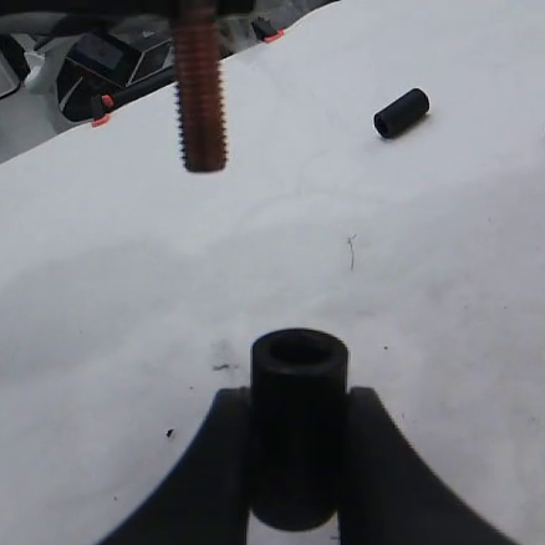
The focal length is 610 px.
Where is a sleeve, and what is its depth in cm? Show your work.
Position in the image: (299, 398)
Opposite edges: (299, 329), (299, 530)
Apparent span = 530 − 329 = 201 px
Actual span ≈ 3.6 cm
Distance = focal length × actual span / apparent span = 610 × 3.6 / 201 = 10.9 cm
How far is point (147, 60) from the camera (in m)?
1.788
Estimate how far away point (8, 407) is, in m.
0.308
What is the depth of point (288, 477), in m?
0.107
